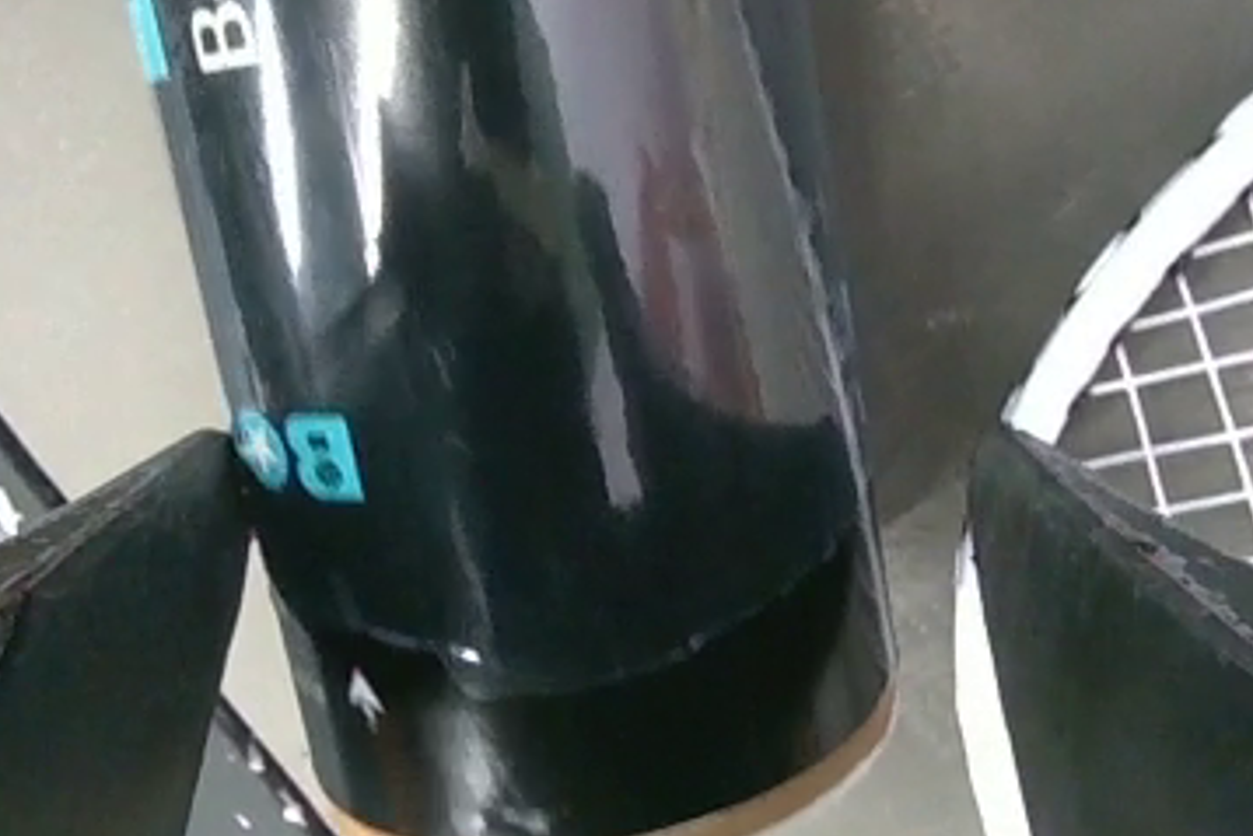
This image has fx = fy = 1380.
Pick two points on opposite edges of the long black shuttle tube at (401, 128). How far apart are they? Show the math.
True size ≈ 6.0 cm
Opposite edges: (175, 169), (806, 55)
Size in the image = √((806 − 175)² + (169 − 55)²) = 641 px
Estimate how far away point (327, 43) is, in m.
0.12
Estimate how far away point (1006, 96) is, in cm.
16.3
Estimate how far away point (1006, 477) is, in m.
0.14
